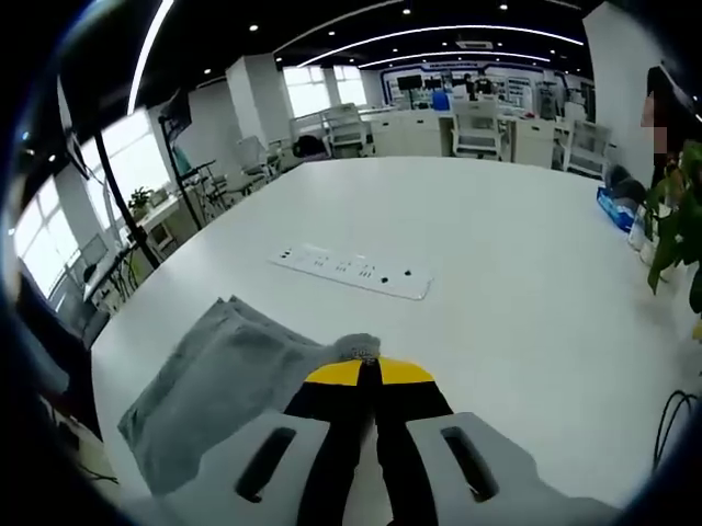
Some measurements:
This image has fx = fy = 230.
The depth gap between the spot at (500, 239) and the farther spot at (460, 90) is 6.4 feet.
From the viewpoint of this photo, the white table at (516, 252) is 1.0 feet away.
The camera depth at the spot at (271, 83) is 10.6 feet.
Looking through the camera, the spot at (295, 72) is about 13.7 feet away.
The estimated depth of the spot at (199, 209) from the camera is 5.7 feet.
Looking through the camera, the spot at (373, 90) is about 19.8 feet away.
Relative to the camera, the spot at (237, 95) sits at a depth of 10.2 feet.
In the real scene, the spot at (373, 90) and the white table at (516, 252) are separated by 25.5 feet, point to point.
